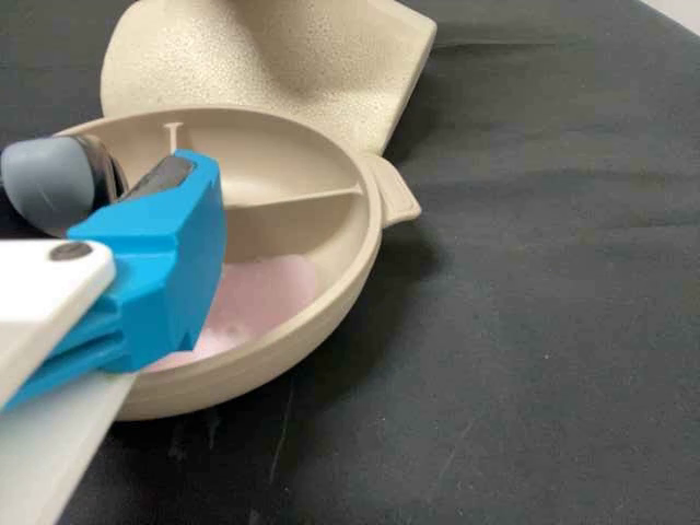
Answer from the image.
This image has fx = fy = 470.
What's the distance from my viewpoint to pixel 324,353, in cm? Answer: 21.4
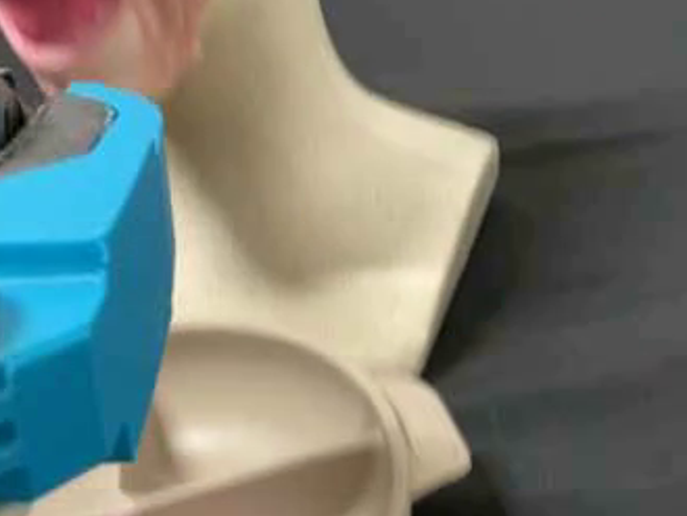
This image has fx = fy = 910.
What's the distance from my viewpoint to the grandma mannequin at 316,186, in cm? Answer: 39.0
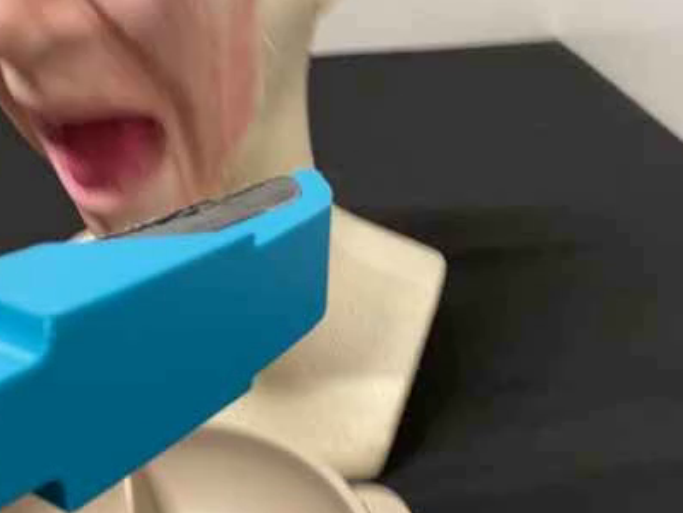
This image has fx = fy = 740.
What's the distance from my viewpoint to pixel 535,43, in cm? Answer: 105.5
